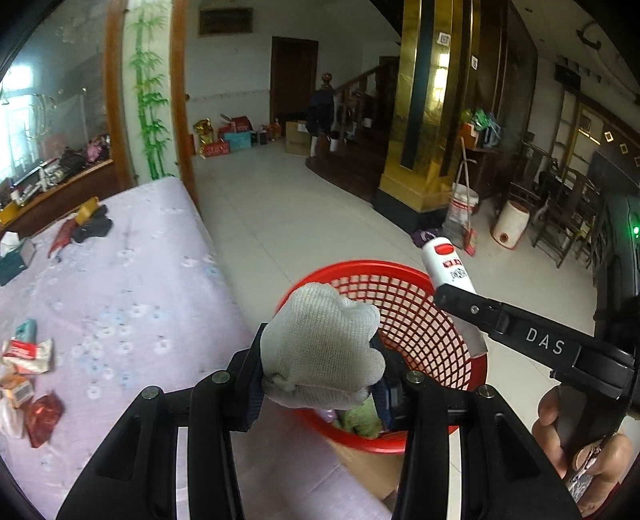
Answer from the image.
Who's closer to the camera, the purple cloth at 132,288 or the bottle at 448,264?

The bottle.

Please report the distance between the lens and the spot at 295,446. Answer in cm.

15.1 centimeters.

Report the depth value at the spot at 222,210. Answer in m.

2.013 meters.

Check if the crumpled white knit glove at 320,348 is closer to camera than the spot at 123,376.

Yes.

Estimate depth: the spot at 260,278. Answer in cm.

141.2 centimeters.

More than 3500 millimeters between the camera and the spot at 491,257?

No.

